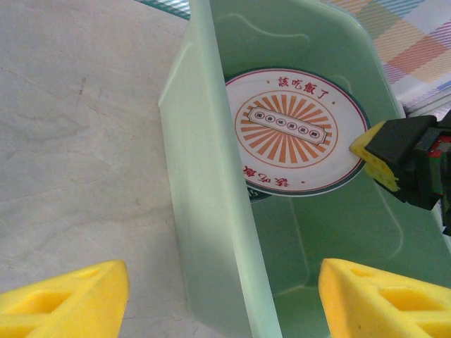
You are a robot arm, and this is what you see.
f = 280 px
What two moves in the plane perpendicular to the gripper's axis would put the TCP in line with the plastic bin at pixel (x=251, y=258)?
Right by 0.7 in, down by 2.0 in.
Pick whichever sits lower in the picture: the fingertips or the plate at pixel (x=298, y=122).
The fingertips.
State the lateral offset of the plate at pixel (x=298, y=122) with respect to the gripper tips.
Right by 3.3 in.
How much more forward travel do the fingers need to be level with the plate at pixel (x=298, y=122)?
9.0 in.
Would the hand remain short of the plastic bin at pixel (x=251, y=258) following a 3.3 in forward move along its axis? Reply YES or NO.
NO.
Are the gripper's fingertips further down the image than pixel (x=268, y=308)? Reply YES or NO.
NO.
